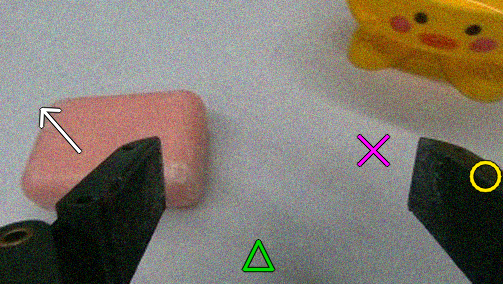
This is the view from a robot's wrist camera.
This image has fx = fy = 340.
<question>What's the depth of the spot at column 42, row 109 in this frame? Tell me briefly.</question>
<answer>Roughly 20.6 centimetres.</answer>
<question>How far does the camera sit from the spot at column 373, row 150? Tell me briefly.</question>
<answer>About 16.6 centimetres.</answer>
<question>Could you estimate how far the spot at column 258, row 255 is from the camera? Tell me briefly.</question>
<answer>14.4 centimetres or so.</answer>
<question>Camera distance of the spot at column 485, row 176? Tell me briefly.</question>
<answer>7.1 centimetres.</answer>
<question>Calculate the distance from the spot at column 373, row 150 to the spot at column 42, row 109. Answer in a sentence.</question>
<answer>I get 19.3 centimetres.</answer>
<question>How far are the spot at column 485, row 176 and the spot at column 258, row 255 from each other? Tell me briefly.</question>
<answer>About 9.6 centimetres apart.</answer>
